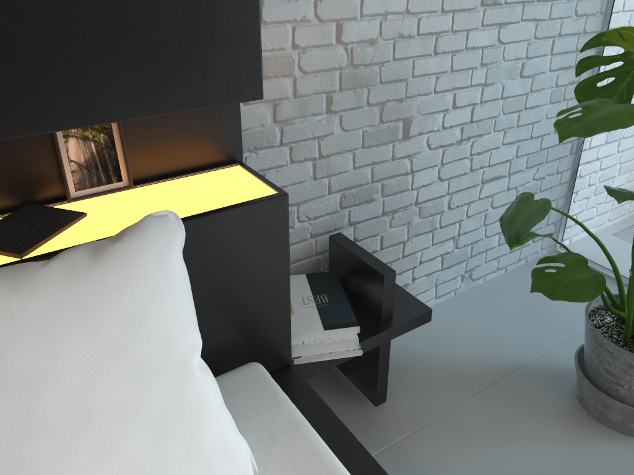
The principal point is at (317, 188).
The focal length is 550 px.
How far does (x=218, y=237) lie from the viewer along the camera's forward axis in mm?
1032

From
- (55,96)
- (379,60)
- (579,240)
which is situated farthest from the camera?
(579,240)

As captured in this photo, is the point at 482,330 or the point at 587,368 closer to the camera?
the point at 587,368

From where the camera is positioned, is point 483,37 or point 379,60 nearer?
point 379,60

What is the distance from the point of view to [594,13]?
196 centimetres

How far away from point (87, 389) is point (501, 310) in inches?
64.2

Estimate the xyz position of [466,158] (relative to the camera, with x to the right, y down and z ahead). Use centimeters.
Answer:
(50, -10, 184)

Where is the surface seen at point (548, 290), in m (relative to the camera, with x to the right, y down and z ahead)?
(0.61, 0.27, 1.45)

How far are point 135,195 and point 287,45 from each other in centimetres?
51

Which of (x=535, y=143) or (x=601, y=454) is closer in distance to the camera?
(x=601, y=454)

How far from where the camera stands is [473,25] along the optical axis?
1.64 m

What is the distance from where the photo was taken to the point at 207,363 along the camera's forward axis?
3.70ft

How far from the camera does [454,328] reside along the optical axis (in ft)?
6.27

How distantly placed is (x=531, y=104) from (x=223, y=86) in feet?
4.25

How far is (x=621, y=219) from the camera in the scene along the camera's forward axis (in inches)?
83.8

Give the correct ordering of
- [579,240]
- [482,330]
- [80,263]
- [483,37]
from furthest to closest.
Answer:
1. [579,240]
2. [482,330]
3. [483,37]
4. [80,263]

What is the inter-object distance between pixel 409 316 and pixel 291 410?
0.56m

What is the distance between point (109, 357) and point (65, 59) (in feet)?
1.57

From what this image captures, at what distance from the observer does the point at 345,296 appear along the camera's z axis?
4.73 ft

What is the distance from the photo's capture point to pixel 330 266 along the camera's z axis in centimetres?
162

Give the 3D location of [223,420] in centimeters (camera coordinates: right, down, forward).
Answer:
(-14, 34, 81)

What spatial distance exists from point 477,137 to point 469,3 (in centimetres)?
45

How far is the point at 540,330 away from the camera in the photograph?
1900 mm
